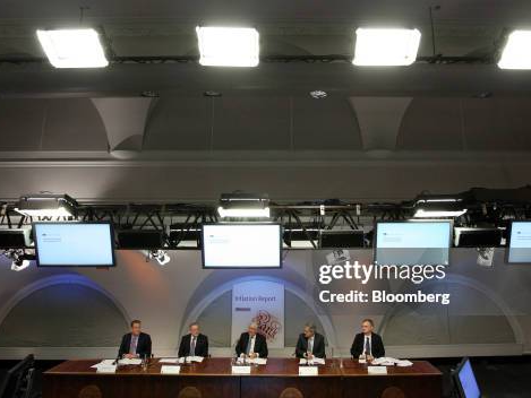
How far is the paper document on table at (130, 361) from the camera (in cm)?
564.1
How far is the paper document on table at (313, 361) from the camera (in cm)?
562.5
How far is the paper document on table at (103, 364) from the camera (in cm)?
554.7
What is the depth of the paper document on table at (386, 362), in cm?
555.1
